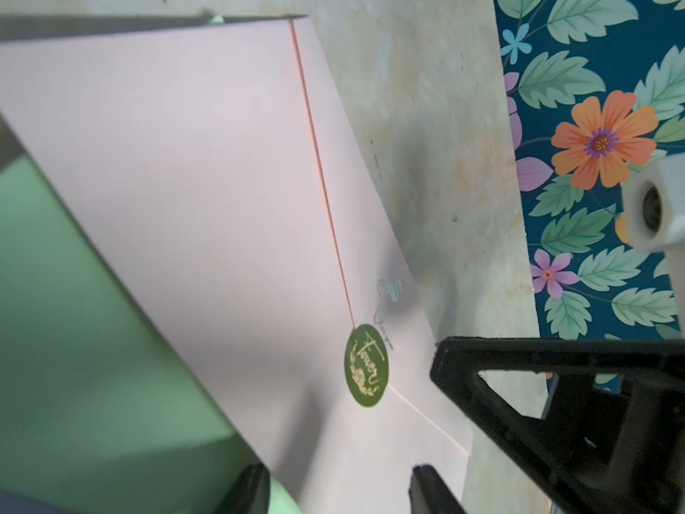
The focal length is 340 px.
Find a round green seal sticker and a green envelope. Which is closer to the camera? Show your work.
Round green seal sticker: at (366, 365), depth ≈ 14.5 cm
Green envelope: at (3, 325), depth ≈ 6.2 cm
Comparison: 6.2 < 14.5
Closer: green envelope
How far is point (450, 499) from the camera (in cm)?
7.6
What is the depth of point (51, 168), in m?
0.066
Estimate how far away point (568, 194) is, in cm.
39.1
